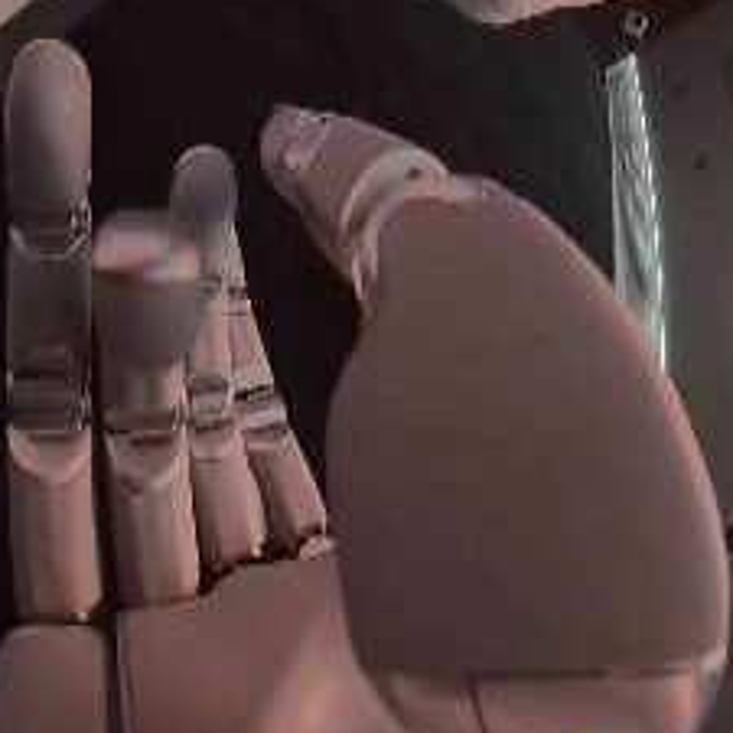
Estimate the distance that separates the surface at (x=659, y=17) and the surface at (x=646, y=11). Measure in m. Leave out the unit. 0.09
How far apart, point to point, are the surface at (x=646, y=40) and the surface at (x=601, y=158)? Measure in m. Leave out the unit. 0.92
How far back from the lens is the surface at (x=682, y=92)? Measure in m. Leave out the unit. 1.68
